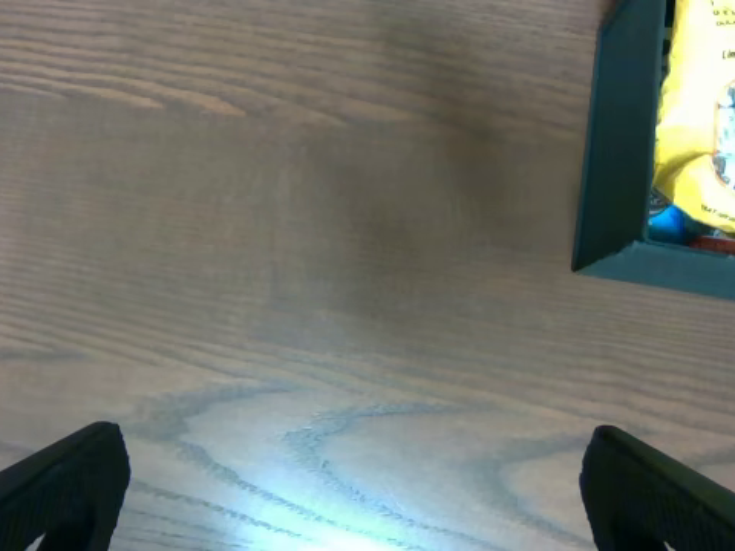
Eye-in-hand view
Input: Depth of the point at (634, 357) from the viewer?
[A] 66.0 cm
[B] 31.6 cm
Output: [B]
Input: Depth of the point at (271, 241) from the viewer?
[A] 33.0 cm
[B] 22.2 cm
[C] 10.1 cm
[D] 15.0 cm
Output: [A]
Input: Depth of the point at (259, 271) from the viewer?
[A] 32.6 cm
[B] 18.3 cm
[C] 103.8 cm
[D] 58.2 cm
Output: [A]
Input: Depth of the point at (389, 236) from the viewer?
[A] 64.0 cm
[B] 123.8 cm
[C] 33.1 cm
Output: [C]
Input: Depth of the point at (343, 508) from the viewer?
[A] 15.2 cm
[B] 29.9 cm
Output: [B]
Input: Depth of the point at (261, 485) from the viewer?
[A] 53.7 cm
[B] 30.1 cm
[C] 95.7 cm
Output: [B]
